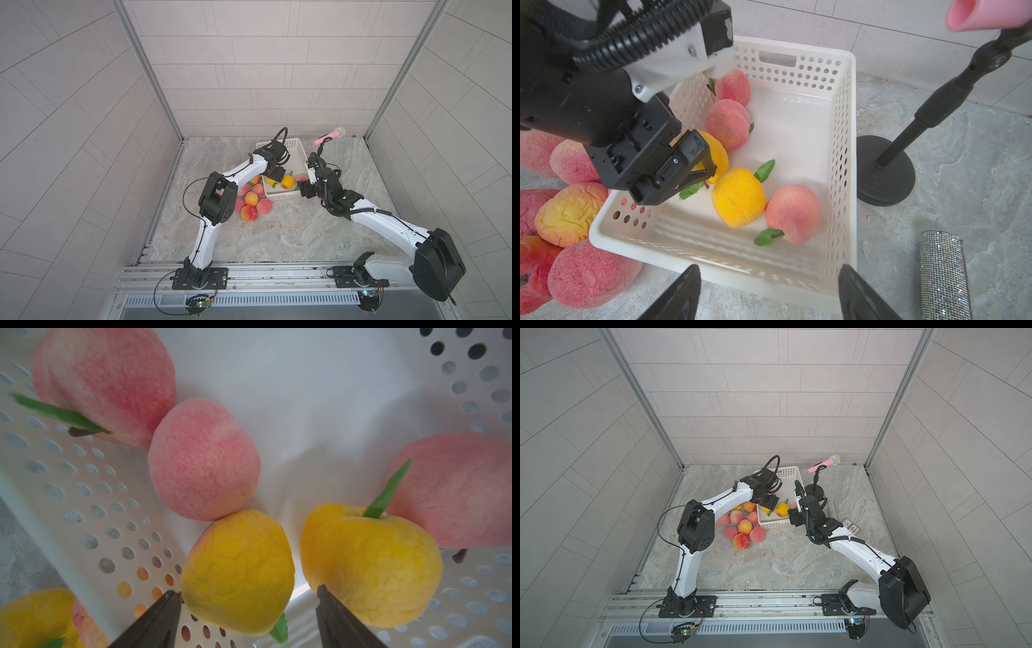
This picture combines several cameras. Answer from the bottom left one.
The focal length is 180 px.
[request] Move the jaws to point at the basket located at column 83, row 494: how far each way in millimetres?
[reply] left 99, up 40
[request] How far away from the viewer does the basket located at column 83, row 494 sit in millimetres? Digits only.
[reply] 105
